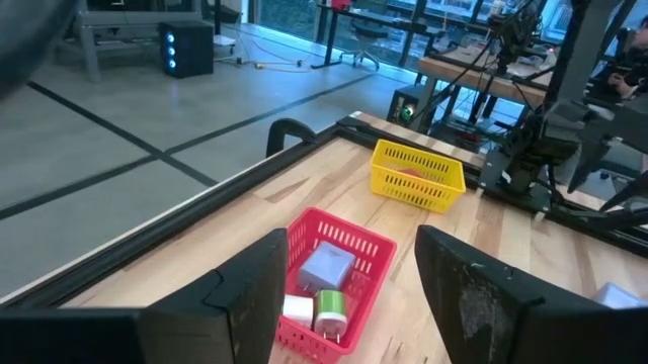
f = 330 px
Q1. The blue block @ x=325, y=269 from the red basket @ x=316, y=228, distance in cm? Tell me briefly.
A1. Best guess: 6.0 cm.

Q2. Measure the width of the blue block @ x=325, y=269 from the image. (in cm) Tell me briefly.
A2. About 4.4 cm across.

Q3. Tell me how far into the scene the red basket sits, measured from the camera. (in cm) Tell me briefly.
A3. 39.8 cm or so.

